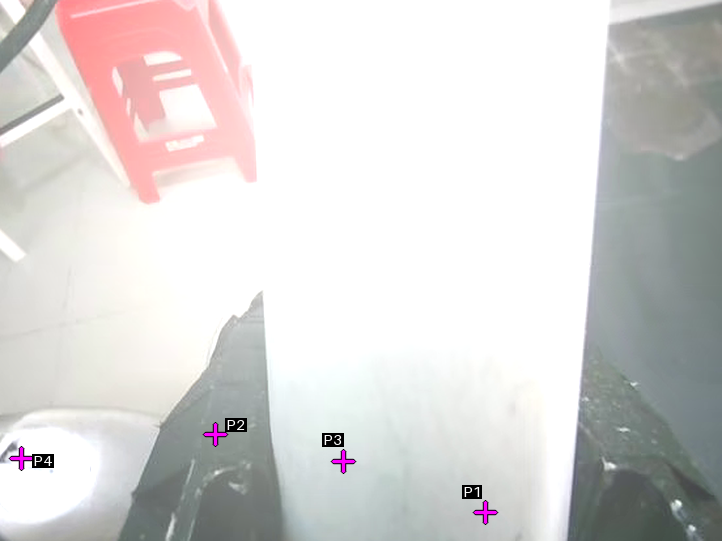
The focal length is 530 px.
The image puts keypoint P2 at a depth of 6.3 centimeters.
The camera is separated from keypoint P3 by 5.7 centimeters.
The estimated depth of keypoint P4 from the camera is 28.4 centimeters.
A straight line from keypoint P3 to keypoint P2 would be 1.6 centimeters long.
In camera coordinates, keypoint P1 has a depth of 5.7 centimeters.
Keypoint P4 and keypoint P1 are 30.9 centimeters apart.
